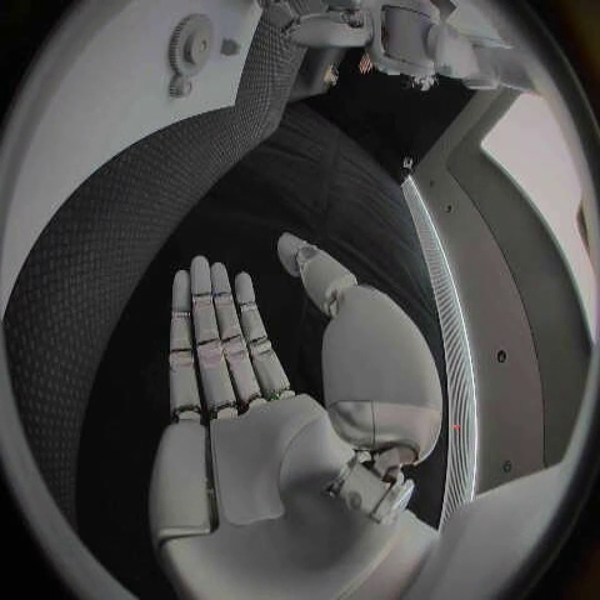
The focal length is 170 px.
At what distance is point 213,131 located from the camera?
21.9 cm

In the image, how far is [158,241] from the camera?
21.5cm

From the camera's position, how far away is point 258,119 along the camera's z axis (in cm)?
35.8

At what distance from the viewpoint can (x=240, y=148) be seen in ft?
1.194

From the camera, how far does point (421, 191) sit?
1745mm

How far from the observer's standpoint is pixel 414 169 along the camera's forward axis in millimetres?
1887

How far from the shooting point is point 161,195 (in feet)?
0.588
